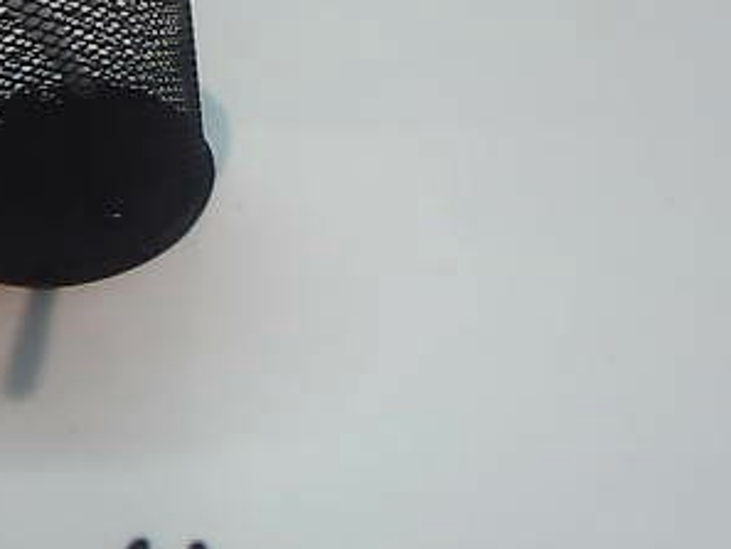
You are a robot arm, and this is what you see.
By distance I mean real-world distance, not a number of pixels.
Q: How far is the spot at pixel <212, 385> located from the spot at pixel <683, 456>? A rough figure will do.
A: approximately 107 millimeters
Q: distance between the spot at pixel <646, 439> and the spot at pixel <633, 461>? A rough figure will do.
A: approximately 7 millimeters
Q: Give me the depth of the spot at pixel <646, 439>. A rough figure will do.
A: approximately 262 millimeters
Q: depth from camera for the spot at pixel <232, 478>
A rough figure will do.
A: approximately 250 millimeters
